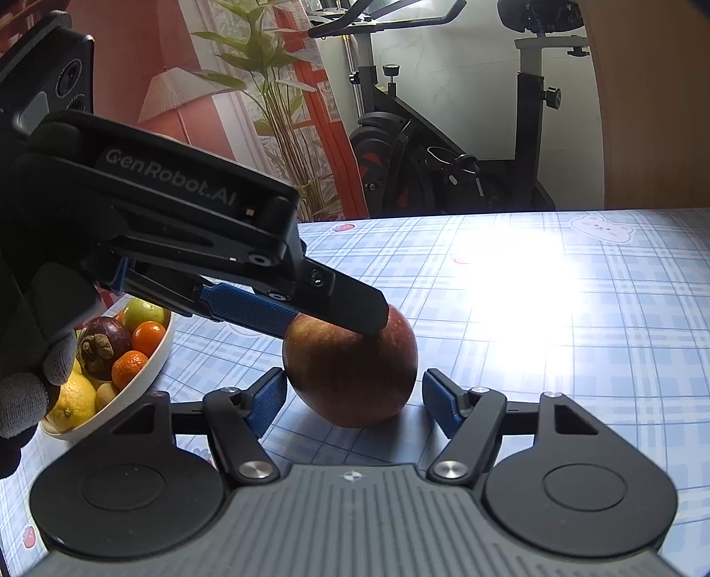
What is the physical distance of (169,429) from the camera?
67mm

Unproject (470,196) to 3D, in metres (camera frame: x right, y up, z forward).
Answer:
(0.365, 0.296, 0.954)

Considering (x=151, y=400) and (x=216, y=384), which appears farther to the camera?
(x=216, y=384)

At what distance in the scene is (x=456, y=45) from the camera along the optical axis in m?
0.95

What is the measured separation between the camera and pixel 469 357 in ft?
0.63

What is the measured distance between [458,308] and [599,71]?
372 mm

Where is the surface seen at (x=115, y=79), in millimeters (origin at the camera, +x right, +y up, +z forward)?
(-668, 614, 640)

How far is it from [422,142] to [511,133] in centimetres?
35.9

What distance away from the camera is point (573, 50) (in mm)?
471

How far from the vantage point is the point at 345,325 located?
0.14 m

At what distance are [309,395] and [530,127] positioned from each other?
83.5cm

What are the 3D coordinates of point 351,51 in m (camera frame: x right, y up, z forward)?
(0.010, 1.155, 1.313)

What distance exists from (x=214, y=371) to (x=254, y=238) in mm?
214

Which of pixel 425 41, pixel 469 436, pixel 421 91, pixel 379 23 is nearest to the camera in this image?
pixel 469 436

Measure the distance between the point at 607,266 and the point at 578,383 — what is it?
0.421 feet

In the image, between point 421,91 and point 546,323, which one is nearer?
point 546,323

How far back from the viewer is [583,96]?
697mm

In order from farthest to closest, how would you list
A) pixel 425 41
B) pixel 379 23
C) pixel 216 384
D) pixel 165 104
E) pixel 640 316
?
pixel 425 41
pixel 379 23
pixel 165 104
pixel 216 384
pixel 640 316

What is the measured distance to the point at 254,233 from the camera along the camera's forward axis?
0.08 meters

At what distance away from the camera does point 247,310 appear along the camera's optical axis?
0.578ft

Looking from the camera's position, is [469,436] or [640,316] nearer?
[469,436]

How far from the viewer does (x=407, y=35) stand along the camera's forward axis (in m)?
1.07

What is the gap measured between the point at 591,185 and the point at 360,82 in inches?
34.34
